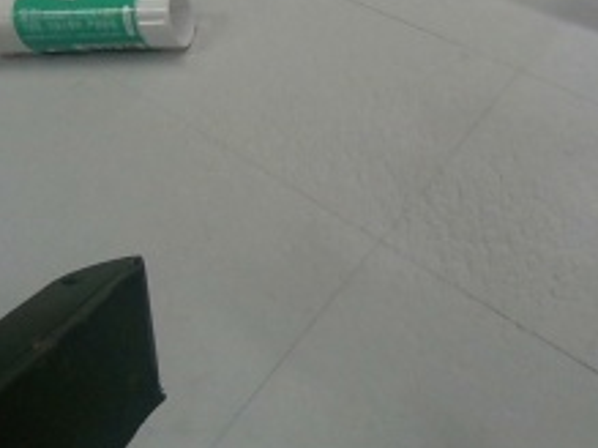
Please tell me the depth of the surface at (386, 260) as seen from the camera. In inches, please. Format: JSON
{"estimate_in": 7.8}
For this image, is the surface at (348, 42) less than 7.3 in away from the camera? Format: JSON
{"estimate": false}
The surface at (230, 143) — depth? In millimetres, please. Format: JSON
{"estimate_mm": 242}
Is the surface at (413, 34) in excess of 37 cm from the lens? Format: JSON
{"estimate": false}
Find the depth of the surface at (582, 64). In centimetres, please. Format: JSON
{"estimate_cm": 22.0}
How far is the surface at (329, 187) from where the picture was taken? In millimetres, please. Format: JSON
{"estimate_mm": 219}
